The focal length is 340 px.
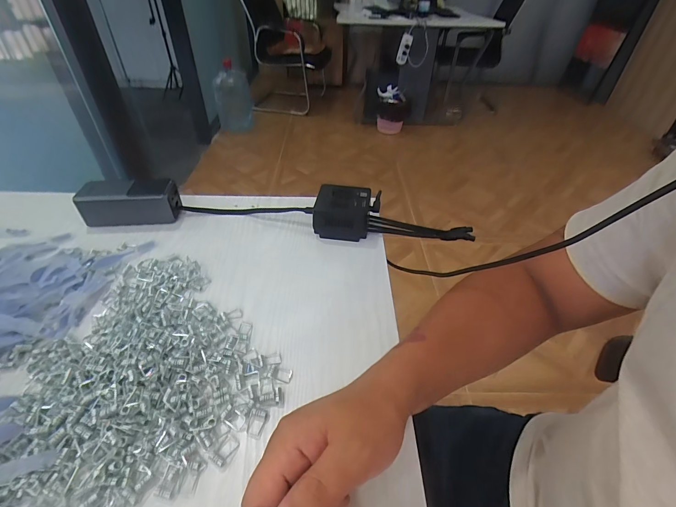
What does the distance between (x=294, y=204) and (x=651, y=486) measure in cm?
51.3

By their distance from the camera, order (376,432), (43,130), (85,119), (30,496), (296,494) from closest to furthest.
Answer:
(296,494) → (376,432) → (30,496) → (85,119) → (43,130)

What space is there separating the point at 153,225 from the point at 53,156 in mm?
1617

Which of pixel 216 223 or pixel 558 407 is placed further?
pixel 558 407

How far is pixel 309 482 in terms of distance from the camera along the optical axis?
195 millimetres

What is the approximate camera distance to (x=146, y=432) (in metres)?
0.283

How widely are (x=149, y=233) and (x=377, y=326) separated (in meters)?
0.359

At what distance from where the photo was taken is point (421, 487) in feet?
0.867

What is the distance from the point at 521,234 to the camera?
1.779m

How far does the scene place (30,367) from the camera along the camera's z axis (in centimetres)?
32.6

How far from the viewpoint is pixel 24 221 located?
50.7 centimetres

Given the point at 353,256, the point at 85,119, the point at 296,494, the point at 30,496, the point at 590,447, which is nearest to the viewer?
the point at 296,494

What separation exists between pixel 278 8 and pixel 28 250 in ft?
7.821

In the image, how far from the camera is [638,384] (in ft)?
0.851

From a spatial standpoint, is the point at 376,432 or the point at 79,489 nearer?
the point at 376,432

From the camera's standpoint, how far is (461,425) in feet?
1.455

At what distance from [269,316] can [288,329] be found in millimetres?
28

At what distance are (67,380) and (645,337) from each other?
0.485m

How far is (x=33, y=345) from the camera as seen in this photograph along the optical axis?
0.349 meters

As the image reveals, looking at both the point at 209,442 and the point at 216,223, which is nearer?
the point at 209,442

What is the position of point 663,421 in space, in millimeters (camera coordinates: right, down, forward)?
(222, 115, 232)

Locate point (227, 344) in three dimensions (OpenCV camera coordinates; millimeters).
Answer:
(-116, 95, 356)

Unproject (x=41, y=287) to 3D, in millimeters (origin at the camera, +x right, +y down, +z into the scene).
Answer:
(-338, 38, 387)
